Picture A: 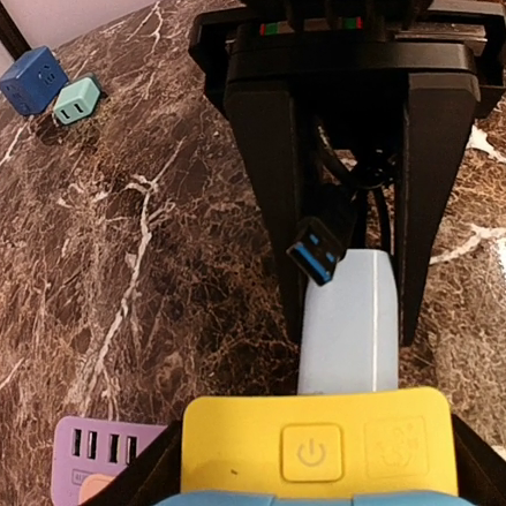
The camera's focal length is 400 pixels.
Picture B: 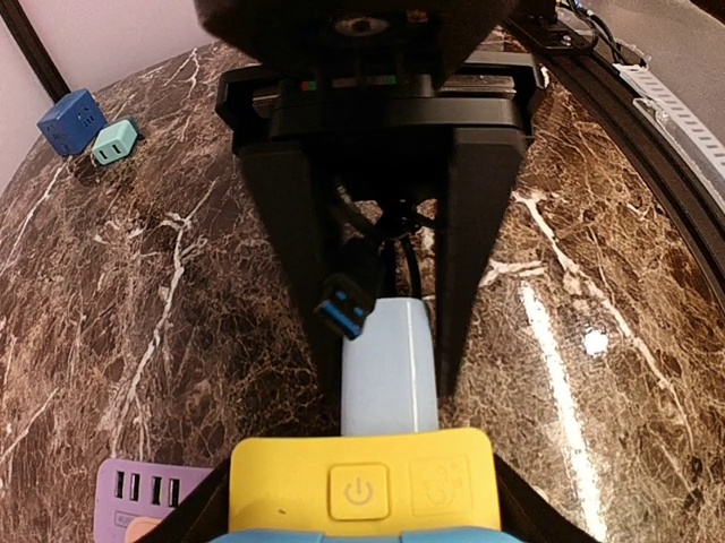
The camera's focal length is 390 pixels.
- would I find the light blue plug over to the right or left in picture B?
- left
